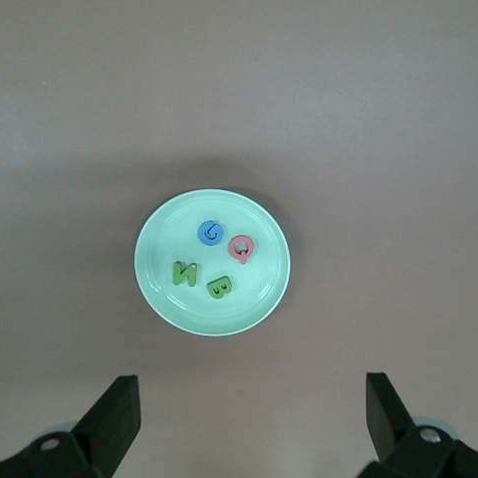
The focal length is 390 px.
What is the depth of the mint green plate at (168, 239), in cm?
49.5
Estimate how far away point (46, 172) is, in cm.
48.1
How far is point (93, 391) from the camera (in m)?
0.56
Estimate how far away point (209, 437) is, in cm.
59.2
